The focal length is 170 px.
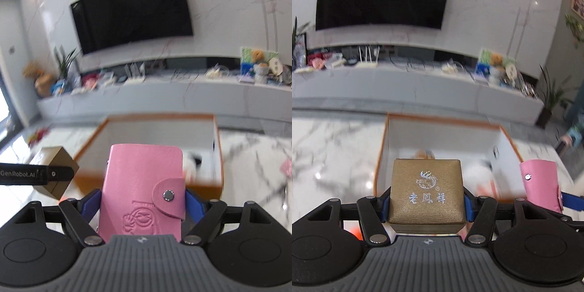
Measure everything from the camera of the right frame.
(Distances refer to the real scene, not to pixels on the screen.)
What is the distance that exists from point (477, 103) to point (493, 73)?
347mm

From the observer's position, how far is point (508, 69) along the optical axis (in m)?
1.44

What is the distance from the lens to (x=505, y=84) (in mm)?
1476

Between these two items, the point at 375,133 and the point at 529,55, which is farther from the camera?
the point at 529,55

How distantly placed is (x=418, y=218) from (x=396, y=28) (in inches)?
62.99

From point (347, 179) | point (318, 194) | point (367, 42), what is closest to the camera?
point (318, 194)

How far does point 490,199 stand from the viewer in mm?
99

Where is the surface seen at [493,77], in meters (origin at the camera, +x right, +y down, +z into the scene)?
(0.532, -0.649, 1.438)

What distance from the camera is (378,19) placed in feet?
3.46

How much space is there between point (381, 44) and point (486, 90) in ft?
3.49

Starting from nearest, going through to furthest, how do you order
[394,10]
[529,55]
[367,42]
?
1. [394,10]
2. [367,42]
3. [529,55]

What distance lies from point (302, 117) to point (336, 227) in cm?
153.6

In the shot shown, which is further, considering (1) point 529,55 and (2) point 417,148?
(1) point 529,55

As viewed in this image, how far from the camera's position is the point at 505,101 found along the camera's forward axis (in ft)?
4.91

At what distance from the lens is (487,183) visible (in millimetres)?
337

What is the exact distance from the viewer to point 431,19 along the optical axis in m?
1.09

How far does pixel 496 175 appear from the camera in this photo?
0.43m

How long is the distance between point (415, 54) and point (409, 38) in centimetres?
18.4

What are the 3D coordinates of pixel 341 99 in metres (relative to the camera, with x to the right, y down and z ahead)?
(-0.907, -0.449, 1.352)

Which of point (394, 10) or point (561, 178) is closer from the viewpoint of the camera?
point (561, 178)

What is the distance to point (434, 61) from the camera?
4.960ft

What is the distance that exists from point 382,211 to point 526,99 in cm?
174.0

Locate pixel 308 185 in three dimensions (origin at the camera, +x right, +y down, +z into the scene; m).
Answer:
(-0.305, 0.093, 0.303)
